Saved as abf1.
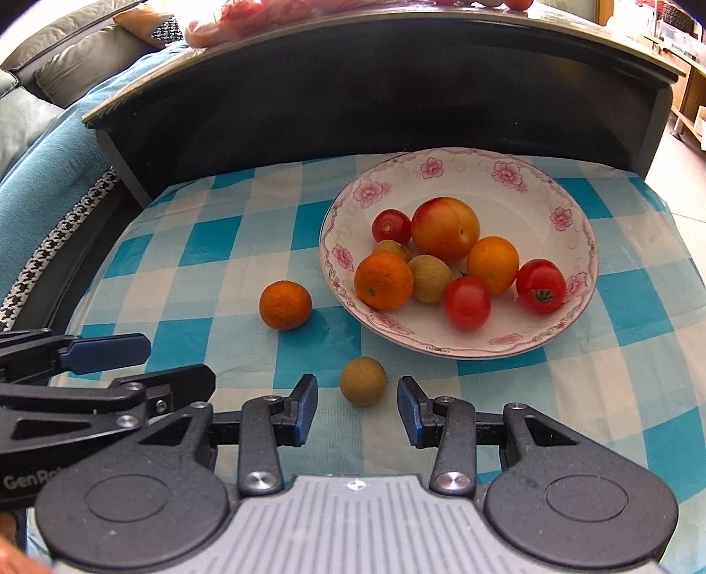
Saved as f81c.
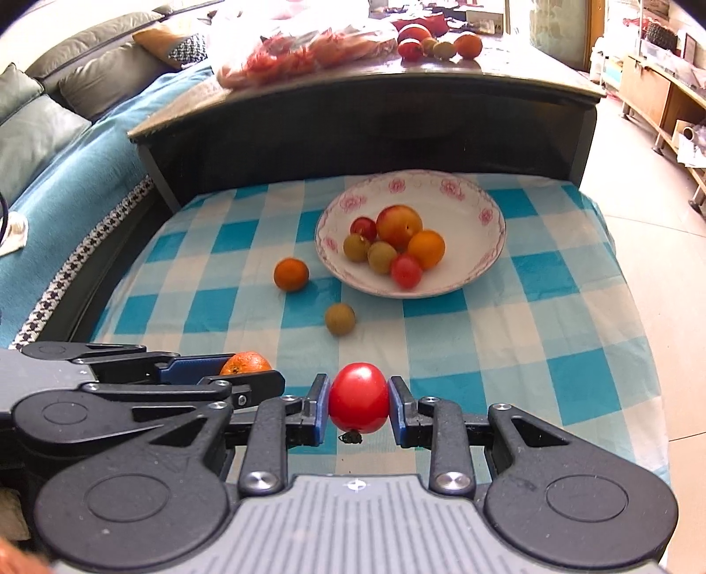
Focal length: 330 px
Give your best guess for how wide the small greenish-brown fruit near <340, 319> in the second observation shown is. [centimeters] 2.6 centimeters
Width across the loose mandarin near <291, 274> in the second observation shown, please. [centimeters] 3.5 centimeters
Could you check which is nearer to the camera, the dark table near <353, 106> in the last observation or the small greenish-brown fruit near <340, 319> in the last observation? The small greenish-brown fruit
